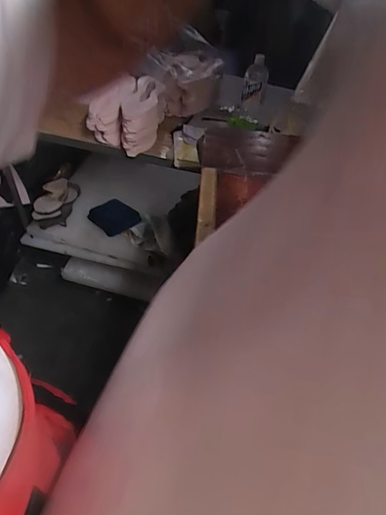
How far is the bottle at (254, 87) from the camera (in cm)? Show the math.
Edges: (261, 53), (249, 114)
Actual size ~ 20.3 cm
Apparent size = sqrt((261 - 249)**2 + (114 - 53)**2) = 62 px
Focal length ~ 380 px
Depth = focal length * actual size / apparent size = 380 * 20.3 / 62 = 124.4 cm
